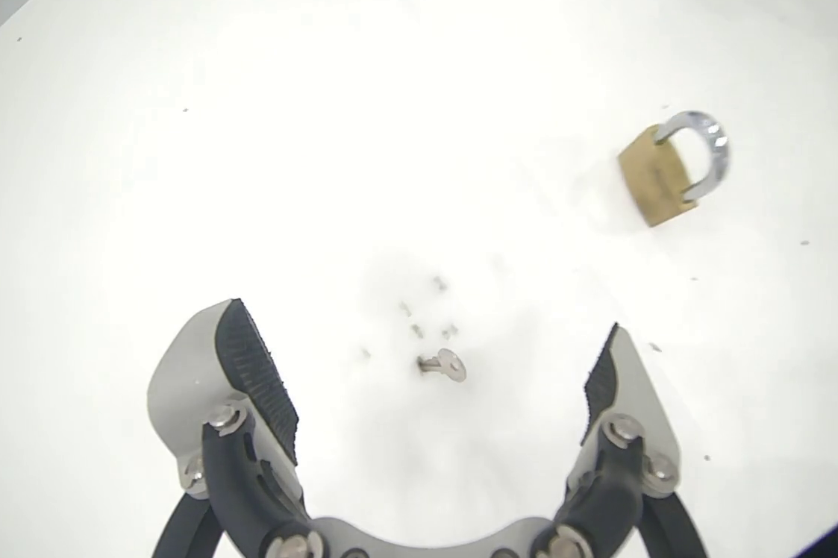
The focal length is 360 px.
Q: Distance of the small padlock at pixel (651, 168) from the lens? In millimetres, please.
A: Close to 173 millimetres.
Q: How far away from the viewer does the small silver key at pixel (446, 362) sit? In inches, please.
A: 7.8 inches.
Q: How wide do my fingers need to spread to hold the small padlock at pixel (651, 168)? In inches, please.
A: I'd say 1.5 inches.
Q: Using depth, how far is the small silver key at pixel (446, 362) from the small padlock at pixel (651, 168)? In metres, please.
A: Roughly 0.144 metres in a straight line.
